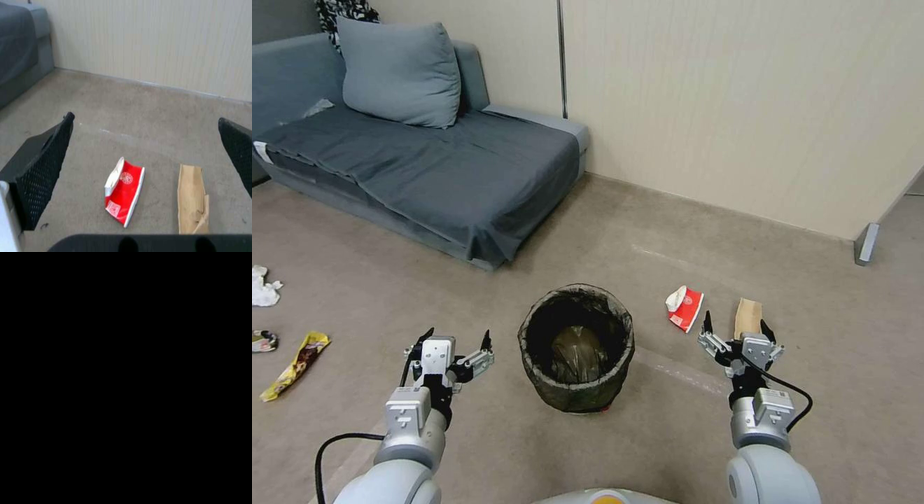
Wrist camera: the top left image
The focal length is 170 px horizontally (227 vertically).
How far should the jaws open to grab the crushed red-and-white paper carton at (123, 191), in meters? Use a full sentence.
A grasp on the crushed red-and-white paper carton at (123, 191) requires a jaw opening of about 0.104m.
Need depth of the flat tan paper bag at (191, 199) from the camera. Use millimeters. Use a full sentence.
The camera sees the flat tan paper bag at (191, 199) at a depth of 471mm.
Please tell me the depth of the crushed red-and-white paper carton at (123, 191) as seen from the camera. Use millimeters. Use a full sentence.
Relative to the camera, the crushed red-and-white paper carton at (123, 191) sits at a depth of 503mm.
